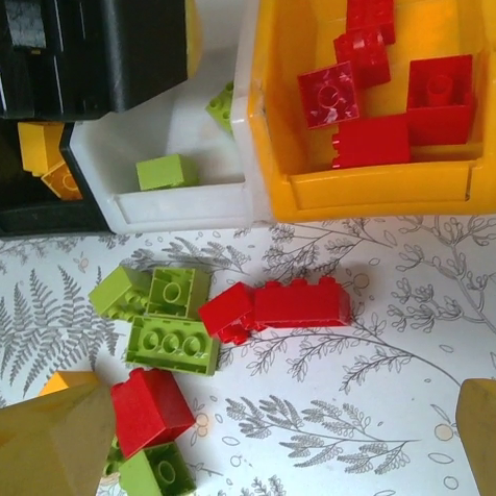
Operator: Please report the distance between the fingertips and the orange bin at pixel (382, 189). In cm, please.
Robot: 14.6 centimetres.
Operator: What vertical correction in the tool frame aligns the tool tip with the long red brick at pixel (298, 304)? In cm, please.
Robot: Down 4.9 centimetres.
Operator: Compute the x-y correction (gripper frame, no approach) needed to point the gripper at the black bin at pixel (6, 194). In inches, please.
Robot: Left 8.6 inches, down 1.1 inches.
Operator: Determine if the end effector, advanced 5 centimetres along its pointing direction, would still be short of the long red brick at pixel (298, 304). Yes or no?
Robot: Yes.
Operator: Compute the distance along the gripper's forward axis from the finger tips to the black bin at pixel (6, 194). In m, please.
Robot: 0.242 metres.
